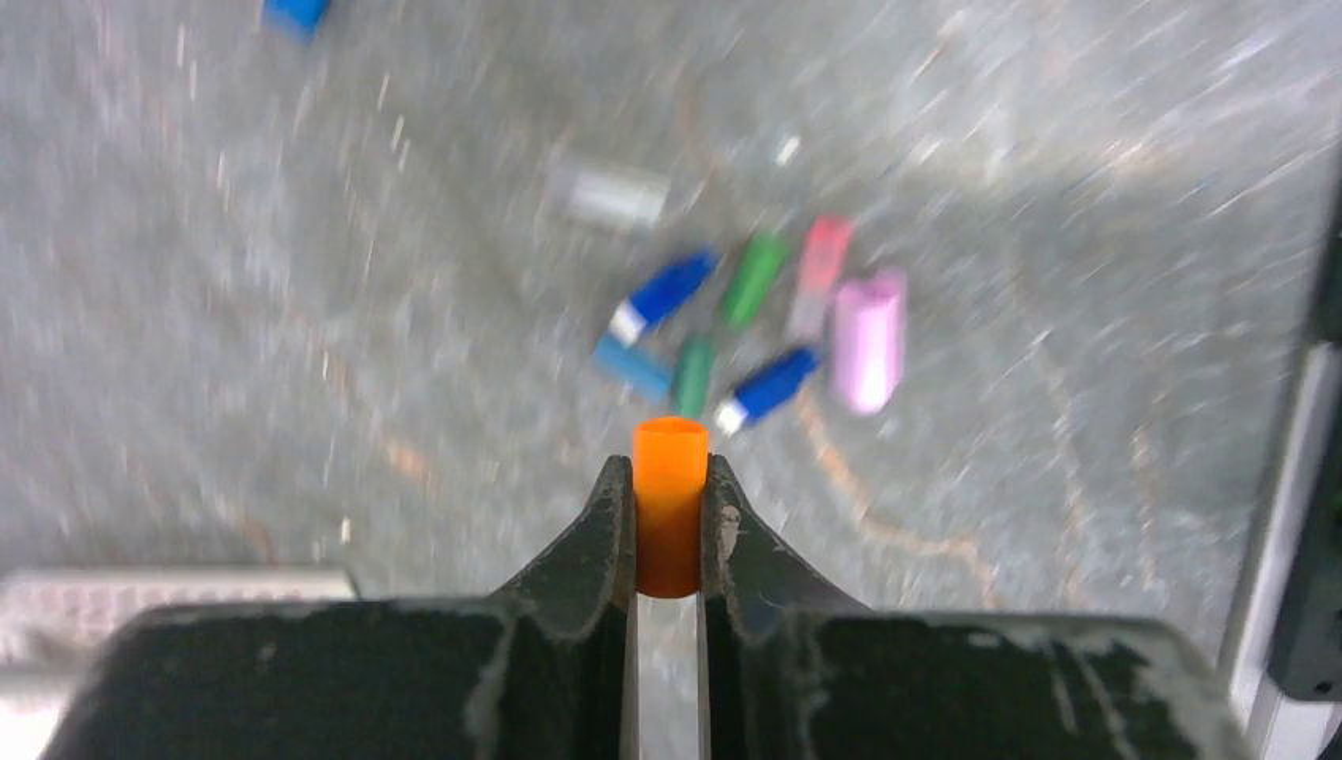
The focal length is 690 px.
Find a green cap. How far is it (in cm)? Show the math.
Pixel: (766, 252)
Edges: (728, 324), (775, 236)
Size in pixels = sqrt((775 - 728)**2 + (324 - 236)**2) = 100 px
Physical size ~ 3.4 cm
Distance from the camera = focal length * physical size / size in pixels = 690 * 3.4 / 100 = 23.5 cm
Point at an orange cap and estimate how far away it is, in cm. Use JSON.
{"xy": [668, 439], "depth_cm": 12.0}
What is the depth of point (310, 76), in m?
0.228
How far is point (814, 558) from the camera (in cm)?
28.9
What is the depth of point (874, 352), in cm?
22.4
